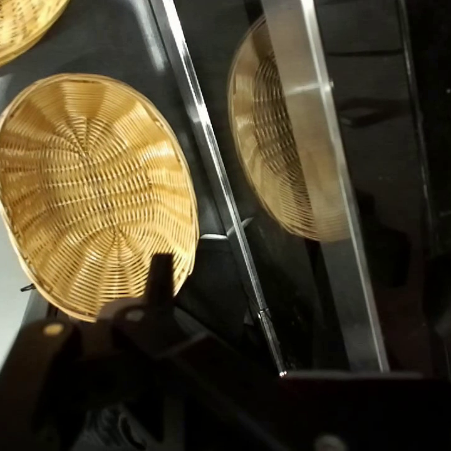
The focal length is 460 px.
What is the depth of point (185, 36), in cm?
38.0
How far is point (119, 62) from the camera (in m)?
0.411
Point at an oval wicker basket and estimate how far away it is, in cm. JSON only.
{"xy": [92, 195], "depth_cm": 44.8}
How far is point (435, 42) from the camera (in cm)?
14.2
